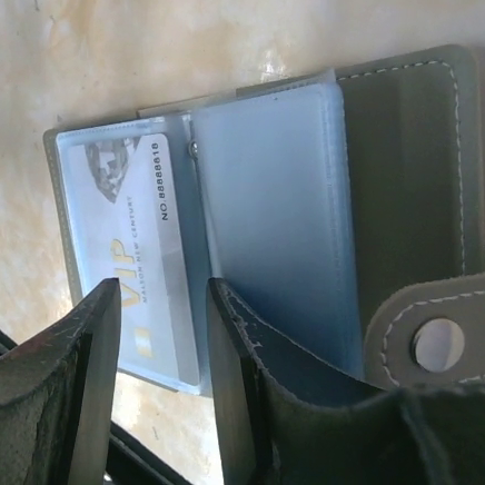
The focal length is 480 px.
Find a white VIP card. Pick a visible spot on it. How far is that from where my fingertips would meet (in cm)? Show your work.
Where the fingertips would meet: at (163, 287), depth: about 14.9 cm
White VIP card: at (118, 168), depth: about 16.3 cm
Ahead = object depth - fingertip depth = 16.3 - 14.9 = 1.4 cm
Right of the fingertips: about -1.6 cm
Down from the fingertips: about -3.8 cm
Distance = sqrt(ahead^2 + right^2 + down^2) = sqrt(1.4^2 + (-1.6)^2 + (-3.8)^2) = 4.4 cm
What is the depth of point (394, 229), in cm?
11.3
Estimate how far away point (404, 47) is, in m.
0.111
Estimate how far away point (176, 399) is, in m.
0.191
